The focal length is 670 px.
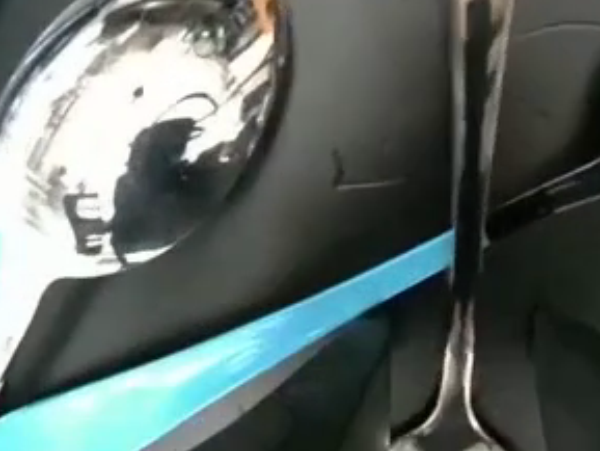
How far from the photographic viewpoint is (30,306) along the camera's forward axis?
111 mm

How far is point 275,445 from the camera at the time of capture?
0.207 feet

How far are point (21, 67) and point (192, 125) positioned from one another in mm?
28

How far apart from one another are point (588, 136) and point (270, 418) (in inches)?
2.58

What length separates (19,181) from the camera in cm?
10.7

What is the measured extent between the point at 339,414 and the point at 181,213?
0.162ft

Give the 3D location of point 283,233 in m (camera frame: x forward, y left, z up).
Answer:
(0.112, 0.002, -0.001)

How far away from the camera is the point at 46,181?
0.106 metres

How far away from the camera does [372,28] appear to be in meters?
0.103

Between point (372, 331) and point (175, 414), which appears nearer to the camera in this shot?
point (372, 331)

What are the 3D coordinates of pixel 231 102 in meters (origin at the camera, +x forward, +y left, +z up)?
(0.105, 0.010, 0.019)

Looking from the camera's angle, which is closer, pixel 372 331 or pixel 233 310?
pixel 372 331

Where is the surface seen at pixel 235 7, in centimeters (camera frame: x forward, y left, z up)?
(10.4, 0.9, 3.3)

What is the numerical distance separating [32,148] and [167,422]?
4.9 cm

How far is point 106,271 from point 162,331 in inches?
0.65

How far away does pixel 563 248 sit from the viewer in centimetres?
10.4

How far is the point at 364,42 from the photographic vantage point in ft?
0.340

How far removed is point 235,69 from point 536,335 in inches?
2.41

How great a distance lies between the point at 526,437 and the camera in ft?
0.364

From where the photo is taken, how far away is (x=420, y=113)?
0.104m
